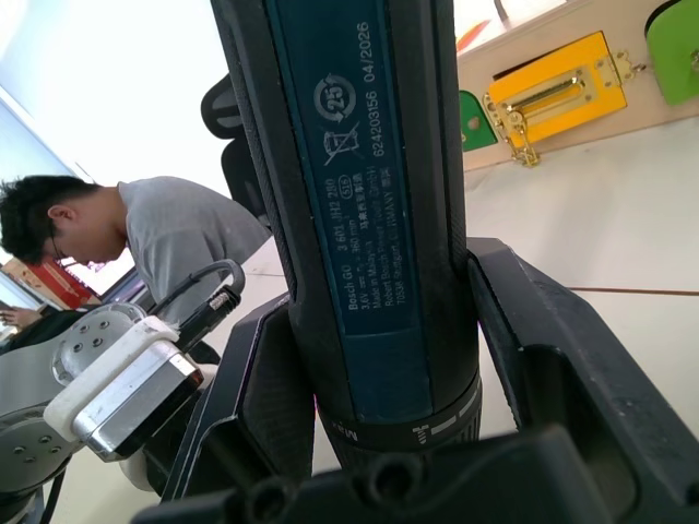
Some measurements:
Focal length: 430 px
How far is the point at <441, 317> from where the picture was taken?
7.2cm.
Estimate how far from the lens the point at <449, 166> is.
6.4cm.
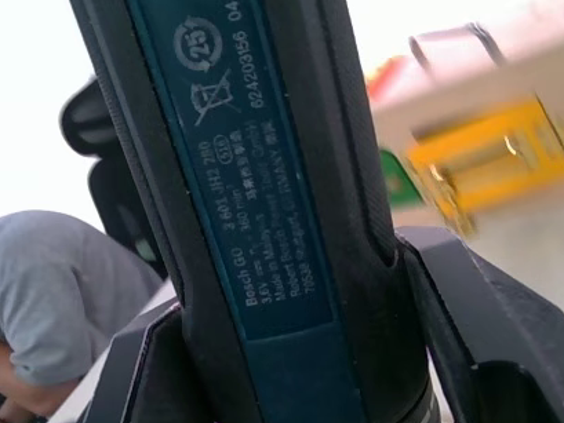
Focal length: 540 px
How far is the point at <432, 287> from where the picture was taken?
6.8cm.
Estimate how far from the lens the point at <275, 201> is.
6.5cm.
